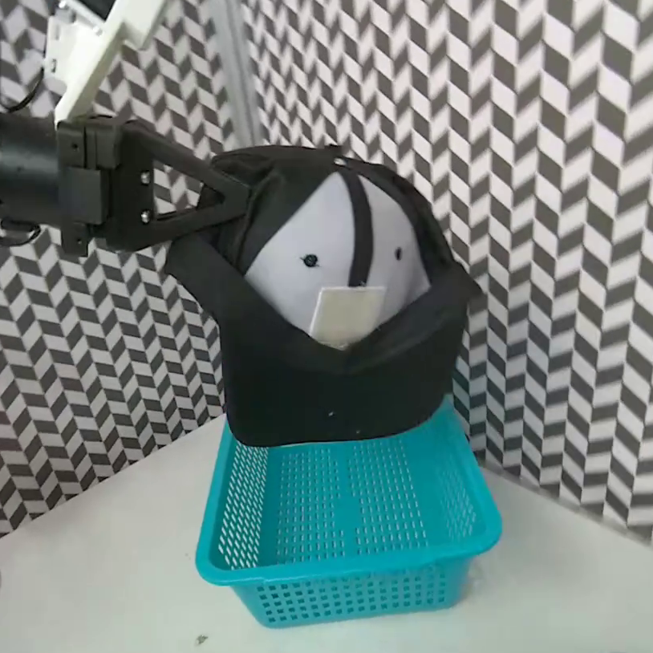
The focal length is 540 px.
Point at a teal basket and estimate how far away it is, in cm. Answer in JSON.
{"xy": [342, 532], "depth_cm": 58.9}
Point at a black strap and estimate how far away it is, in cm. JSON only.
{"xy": [352, 180], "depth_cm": 36.6}
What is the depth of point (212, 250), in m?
0.35
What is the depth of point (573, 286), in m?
0.50
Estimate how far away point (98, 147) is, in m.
0.29
